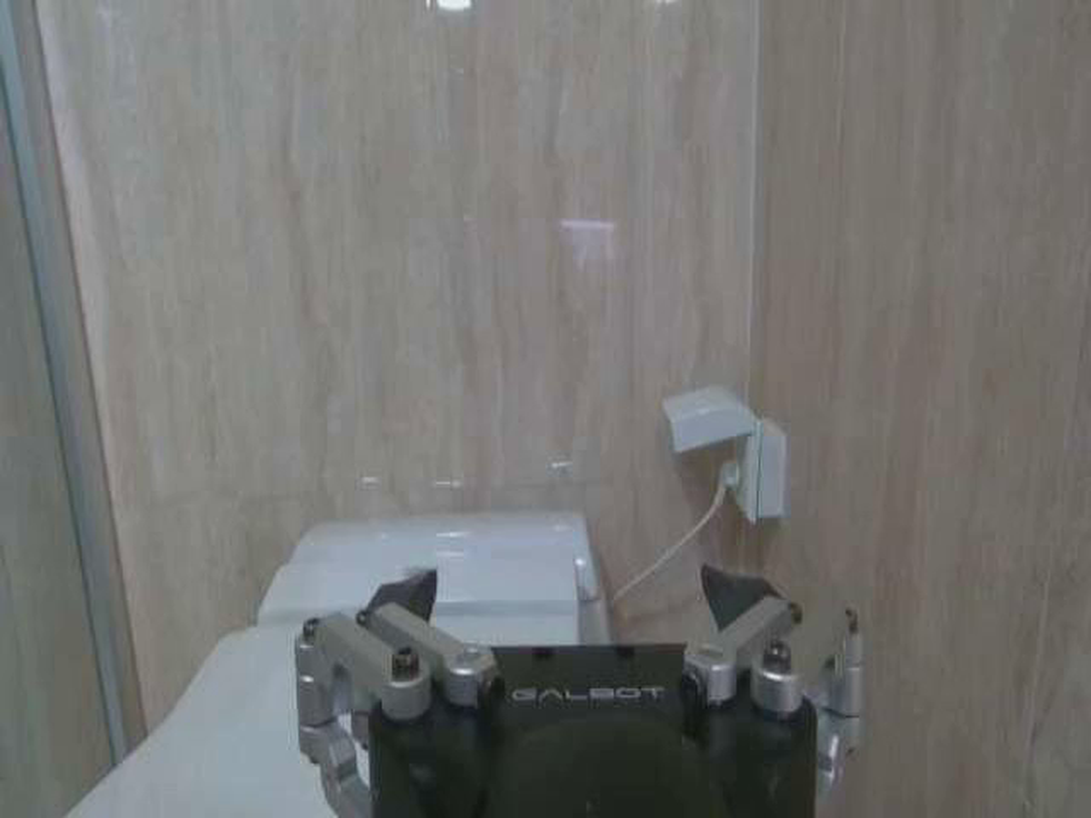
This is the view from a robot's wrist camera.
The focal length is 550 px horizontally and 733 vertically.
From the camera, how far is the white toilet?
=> Roughly 517 millimetres.
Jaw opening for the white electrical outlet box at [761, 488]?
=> Roughly 58 millimetres.
